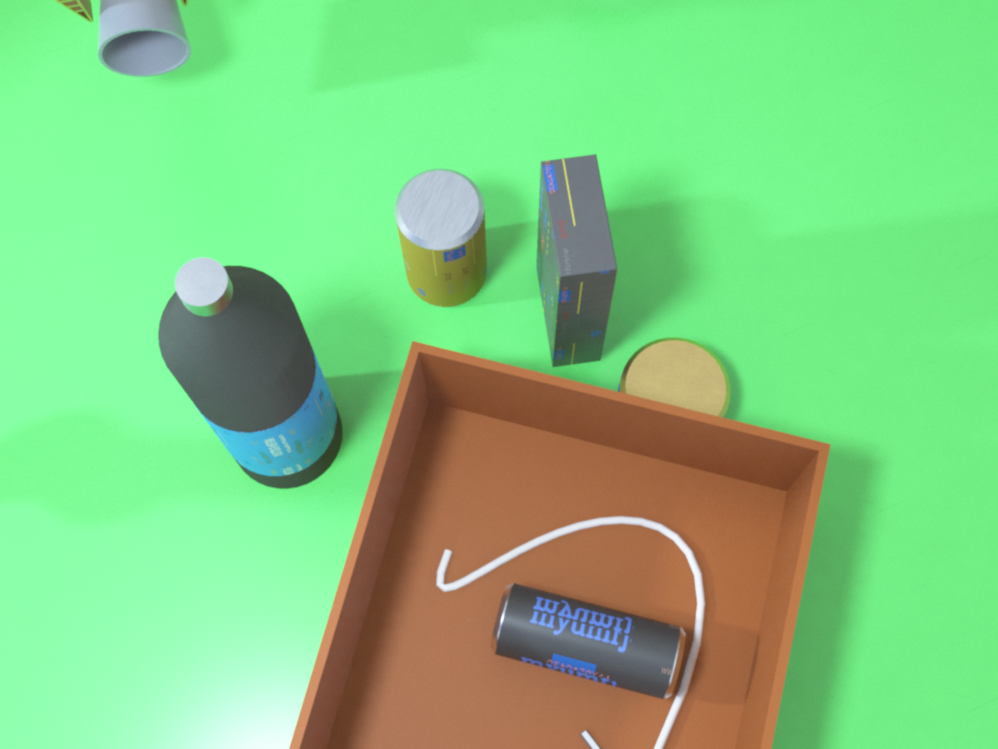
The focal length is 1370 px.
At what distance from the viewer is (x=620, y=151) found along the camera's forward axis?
45.27 inches

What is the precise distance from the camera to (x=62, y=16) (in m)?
1.198

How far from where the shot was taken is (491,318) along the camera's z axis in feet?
3.618

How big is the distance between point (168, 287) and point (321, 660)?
37.0cm

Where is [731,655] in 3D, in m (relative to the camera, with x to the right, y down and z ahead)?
(0.172, 0.208, 1.012)

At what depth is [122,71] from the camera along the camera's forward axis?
42.43 inches

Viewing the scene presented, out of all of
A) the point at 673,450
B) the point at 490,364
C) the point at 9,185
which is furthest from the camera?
the point at 9,185

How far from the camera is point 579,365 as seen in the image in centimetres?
108.9

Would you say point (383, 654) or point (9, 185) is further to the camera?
point (9, 185)

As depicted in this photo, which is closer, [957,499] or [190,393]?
[190,393]

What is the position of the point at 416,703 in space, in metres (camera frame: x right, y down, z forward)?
(-0.061, 0.241, 1.003)

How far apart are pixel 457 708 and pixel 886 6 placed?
27.61 inches

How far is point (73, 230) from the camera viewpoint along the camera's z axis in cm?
113.1

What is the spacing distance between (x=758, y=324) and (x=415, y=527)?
12.55 inches

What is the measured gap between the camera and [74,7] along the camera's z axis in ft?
3.406

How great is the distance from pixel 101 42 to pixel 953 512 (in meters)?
0.741

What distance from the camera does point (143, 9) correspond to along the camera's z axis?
1.032 m
